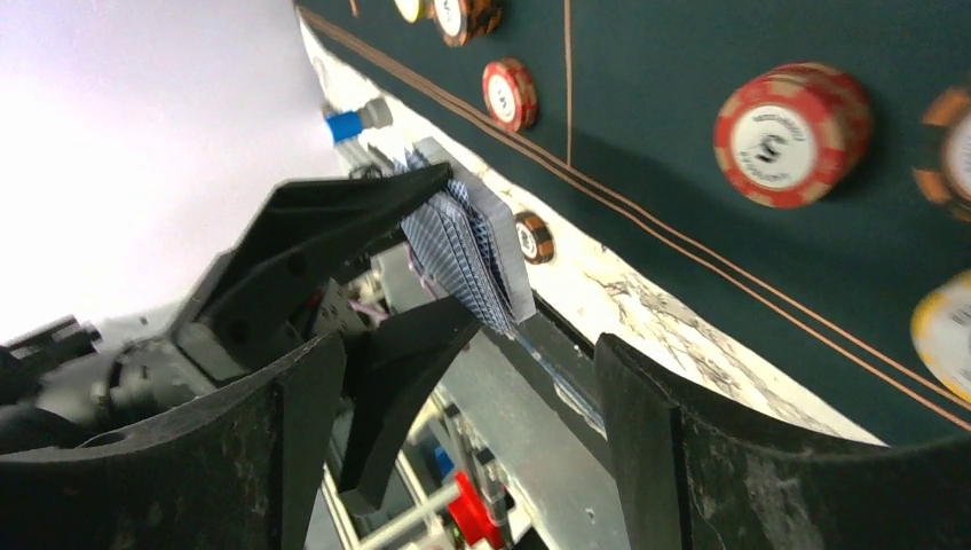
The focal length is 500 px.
Question: Is the white-yellow chip at column 941, row 314 rightward of where the gripper currently is?
Answer: yep

